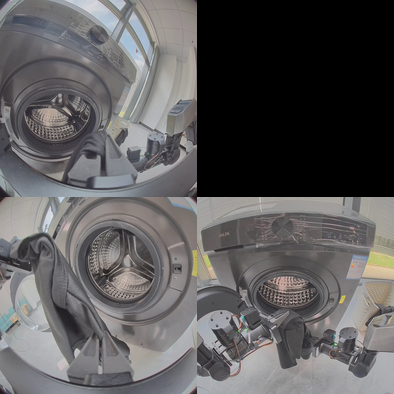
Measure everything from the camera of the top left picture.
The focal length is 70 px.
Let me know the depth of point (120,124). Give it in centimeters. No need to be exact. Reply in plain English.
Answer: It's roughly 98 centimetres from the lens.
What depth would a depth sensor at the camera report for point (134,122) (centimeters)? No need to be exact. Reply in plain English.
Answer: That's 200 centimetres.
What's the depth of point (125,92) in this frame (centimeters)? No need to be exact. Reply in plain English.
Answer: Point (125,92) sits about 35 centimetres away.
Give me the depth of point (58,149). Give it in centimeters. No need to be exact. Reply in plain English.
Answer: 25 centimetres, roughly.
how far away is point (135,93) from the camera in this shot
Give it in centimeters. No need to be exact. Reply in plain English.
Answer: I'd say 184 centimetres.
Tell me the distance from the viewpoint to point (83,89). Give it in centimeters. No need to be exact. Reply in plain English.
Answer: 21 centimetres from the camera.
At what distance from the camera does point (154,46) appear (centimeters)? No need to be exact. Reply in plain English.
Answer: It's roughly 143 centimetres from the lens.
